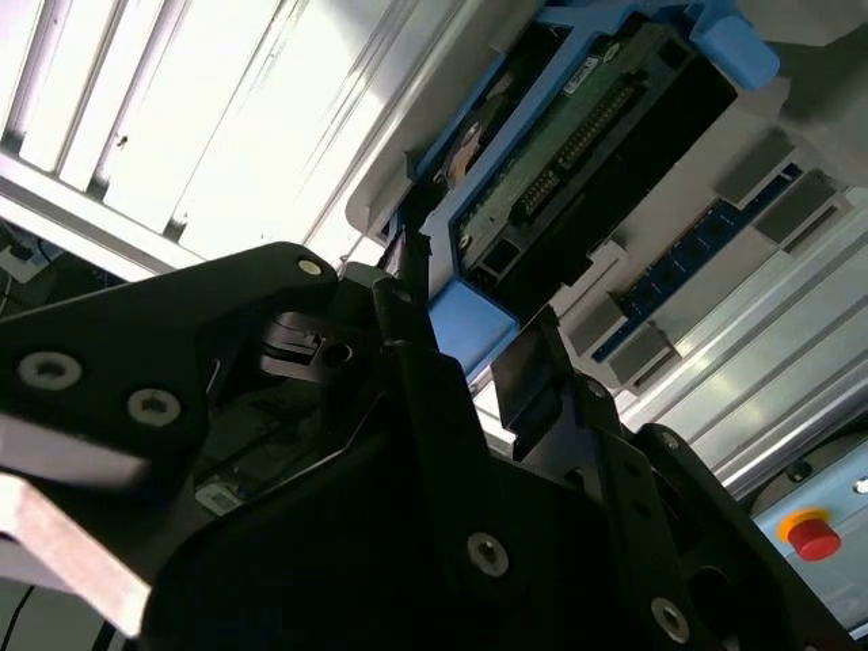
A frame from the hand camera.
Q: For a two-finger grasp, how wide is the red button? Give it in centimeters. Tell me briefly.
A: Roughly 2.8 centimeters.
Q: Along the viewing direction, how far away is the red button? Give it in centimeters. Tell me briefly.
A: Looks like 35.5 centimeters.
